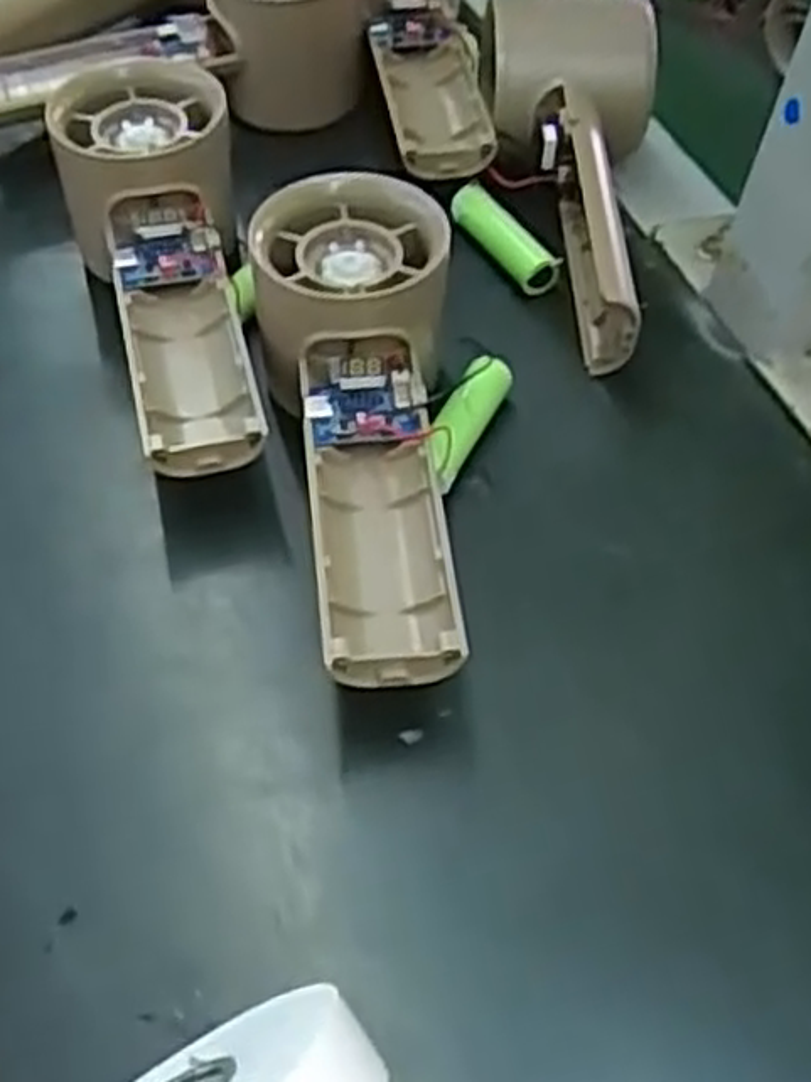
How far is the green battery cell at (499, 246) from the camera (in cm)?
41.7
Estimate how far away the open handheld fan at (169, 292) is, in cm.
37.5
